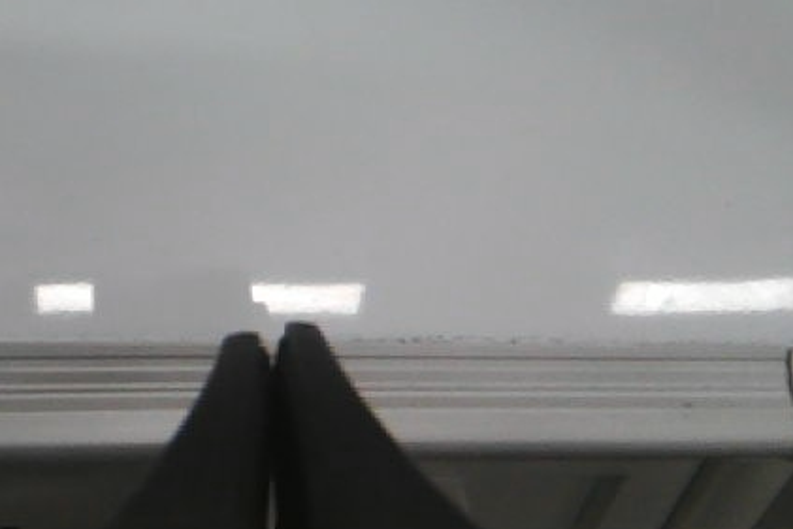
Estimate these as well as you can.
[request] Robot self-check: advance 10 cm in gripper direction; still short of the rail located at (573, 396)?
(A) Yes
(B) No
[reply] B
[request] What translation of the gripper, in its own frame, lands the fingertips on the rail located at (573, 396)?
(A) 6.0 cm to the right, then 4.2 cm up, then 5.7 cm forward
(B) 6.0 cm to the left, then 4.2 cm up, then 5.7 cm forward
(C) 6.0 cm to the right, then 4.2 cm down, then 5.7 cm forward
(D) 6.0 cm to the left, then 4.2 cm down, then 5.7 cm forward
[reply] C
